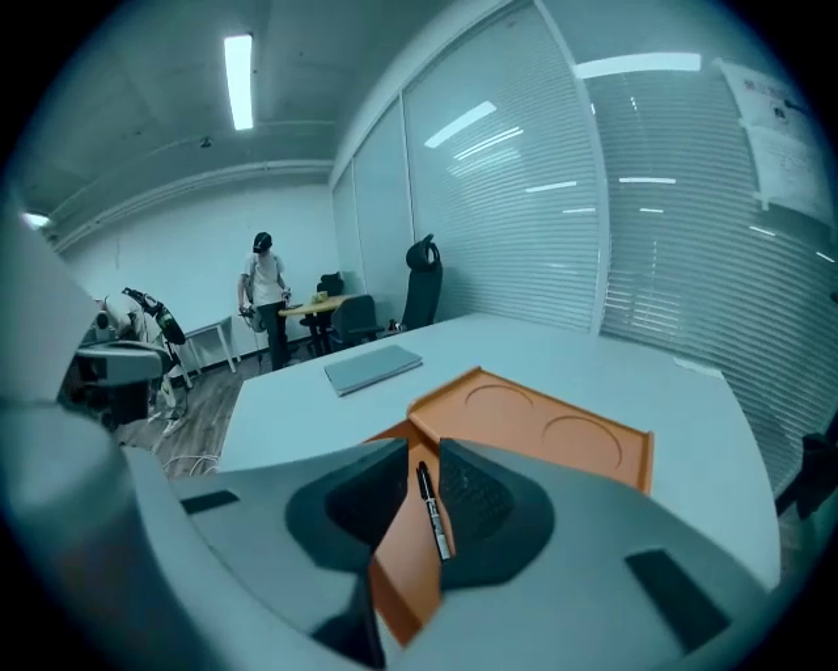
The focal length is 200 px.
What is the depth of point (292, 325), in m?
2.882
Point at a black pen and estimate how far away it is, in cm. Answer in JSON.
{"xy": [426, 488], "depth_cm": 18.8}
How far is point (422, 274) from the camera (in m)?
1.053
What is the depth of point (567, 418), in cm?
18.7
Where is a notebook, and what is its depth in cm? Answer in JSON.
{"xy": [354, 374], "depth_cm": 45.0}
